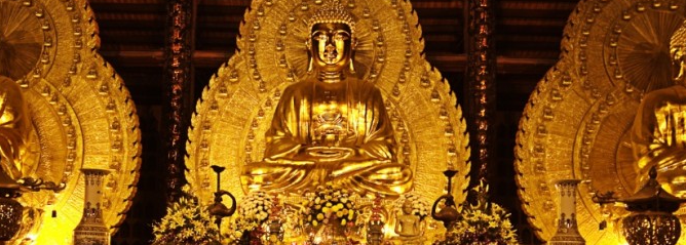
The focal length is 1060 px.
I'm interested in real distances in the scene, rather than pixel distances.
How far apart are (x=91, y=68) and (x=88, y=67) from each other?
0.03 m

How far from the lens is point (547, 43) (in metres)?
11.2

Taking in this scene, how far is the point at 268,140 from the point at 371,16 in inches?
55.0

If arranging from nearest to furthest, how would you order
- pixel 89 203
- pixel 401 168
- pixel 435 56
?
pixel 89 203 < pixel 401 168 < pixel 435 56

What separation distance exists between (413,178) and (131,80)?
3823 millimetres

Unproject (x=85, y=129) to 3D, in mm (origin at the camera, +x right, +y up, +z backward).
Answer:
(-2182, -61, -8936)

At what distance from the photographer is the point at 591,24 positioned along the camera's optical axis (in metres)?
9.08

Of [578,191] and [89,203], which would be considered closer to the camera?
[89,203]

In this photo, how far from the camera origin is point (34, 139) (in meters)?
9.00

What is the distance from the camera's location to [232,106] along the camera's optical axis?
8921mm

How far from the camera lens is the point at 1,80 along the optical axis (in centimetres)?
897

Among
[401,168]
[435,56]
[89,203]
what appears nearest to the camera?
[89,203]

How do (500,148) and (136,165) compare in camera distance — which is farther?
(500,148)

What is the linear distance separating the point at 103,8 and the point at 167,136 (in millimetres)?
2730

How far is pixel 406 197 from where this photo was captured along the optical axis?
27.3 feet

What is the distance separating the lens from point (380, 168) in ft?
27.6

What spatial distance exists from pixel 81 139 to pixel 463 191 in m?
3.24

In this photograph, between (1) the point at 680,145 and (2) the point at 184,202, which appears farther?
(1) the point at 680,145

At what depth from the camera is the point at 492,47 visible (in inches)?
362

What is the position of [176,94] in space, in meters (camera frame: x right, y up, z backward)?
(-1.41, 0.24, -8.94)

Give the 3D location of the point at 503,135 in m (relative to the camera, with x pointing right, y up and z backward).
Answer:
(1.67, -0.14, -11.07)

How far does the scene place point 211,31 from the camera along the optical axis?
36.2 feet

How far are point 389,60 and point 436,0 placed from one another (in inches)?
80.2
